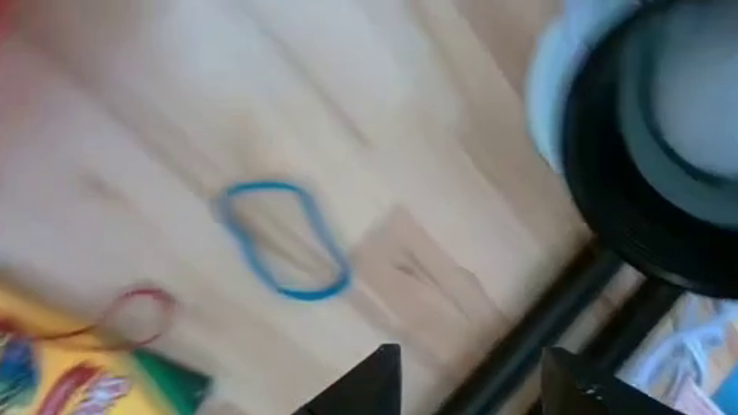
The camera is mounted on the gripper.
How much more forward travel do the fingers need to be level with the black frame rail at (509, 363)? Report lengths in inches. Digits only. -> 6.5
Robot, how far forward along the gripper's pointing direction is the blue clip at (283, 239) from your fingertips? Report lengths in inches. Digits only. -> 5.4
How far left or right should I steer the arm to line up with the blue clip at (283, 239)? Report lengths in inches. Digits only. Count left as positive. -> 3.1
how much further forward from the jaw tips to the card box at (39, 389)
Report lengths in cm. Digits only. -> 8.1
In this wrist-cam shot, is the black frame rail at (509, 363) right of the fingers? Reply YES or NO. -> YES
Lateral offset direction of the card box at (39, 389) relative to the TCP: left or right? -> left
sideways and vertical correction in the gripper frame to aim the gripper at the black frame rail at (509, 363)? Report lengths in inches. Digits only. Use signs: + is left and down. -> [-1.5, 3.7]
